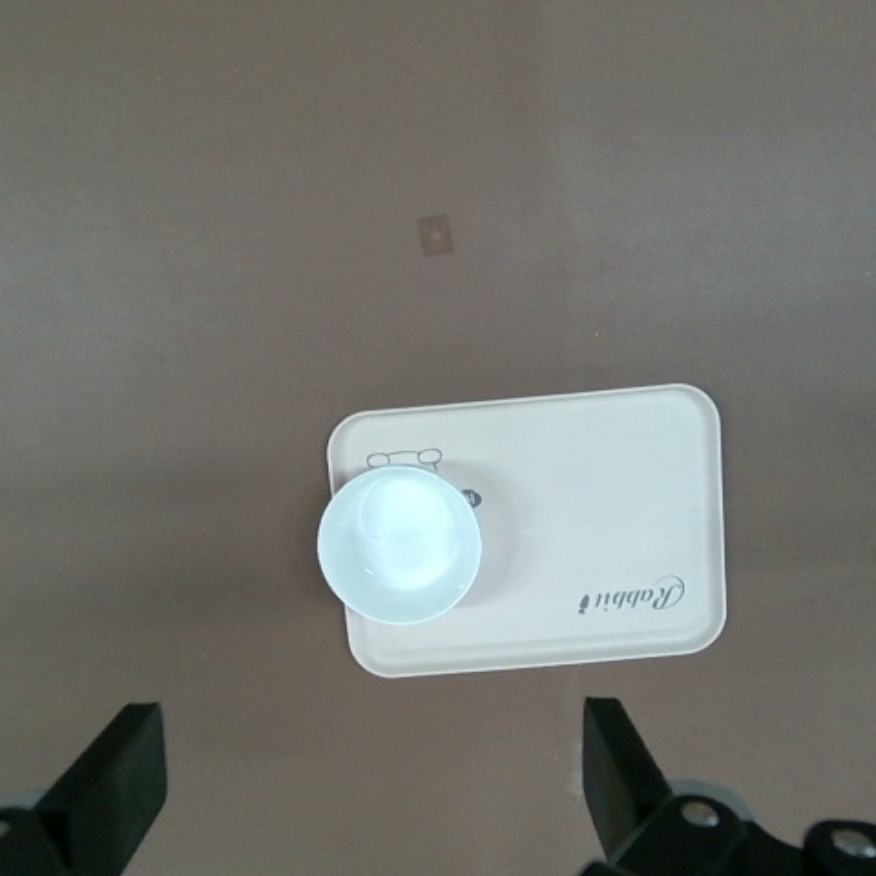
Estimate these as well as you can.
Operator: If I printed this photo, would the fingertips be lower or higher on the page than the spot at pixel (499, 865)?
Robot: Higher.
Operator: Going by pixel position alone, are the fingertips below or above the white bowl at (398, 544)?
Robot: Below.
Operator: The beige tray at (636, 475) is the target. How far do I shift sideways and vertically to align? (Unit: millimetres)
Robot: Right: 178 millimeters; up: 5 millimeters.
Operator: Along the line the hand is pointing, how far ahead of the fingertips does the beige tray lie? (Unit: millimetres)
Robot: 393 millimeters.
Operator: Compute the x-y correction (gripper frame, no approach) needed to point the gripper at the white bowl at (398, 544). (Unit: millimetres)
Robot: Left: 8 millimeters; down: 49 millimeters.
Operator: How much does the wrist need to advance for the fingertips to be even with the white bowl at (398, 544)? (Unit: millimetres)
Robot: 386 millimeters.
